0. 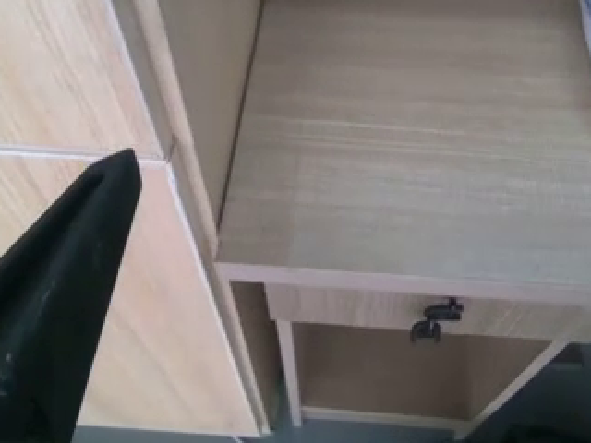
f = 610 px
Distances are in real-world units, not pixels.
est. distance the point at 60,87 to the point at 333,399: 0.783 metres
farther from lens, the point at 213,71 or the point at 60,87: the point at 213,71
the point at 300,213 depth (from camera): 0.440 metres
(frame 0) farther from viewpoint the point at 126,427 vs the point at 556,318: the point at 126,427
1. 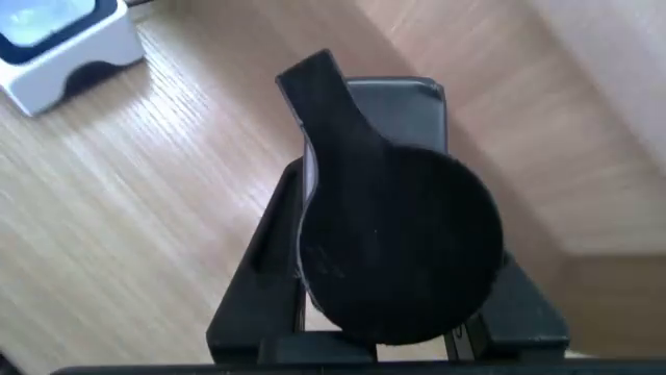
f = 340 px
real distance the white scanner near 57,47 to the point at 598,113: 0.466 metres
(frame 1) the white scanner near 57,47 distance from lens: 0.244 metres
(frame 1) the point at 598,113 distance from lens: 0.326 metres
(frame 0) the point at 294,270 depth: 0.420 metres
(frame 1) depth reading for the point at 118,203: 0.290 metres
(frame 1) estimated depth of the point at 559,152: 0.378 metres
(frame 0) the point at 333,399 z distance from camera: 0.965 metres
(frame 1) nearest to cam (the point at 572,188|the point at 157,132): the point at 157,132
